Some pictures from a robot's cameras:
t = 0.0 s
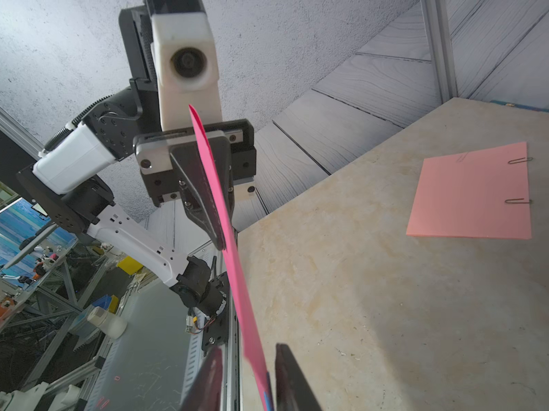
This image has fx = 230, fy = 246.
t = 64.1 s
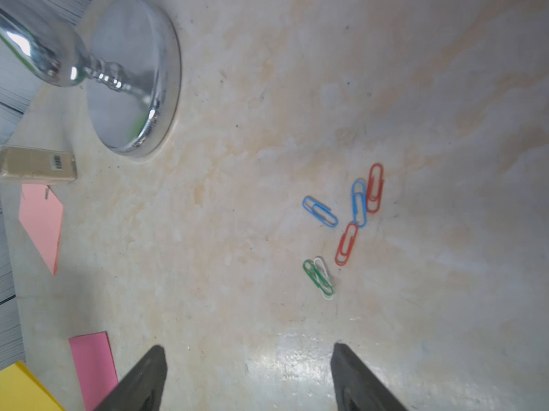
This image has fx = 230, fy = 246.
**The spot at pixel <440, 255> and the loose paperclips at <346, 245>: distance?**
About 48 millimeters

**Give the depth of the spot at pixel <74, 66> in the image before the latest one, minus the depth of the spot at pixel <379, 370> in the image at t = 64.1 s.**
367 millimeters

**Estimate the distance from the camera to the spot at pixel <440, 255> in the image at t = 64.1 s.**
About 136 millimeters

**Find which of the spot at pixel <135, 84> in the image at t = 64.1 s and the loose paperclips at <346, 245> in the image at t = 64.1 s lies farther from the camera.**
The spot at pixel <135, 84> in the image at t = 64.1 s

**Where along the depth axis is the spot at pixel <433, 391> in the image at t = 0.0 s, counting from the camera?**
About 281 millimeters

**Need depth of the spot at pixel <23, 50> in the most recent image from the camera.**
About 160 millimeters

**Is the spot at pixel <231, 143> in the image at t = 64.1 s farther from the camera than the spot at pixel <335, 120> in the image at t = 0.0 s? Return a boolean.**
False

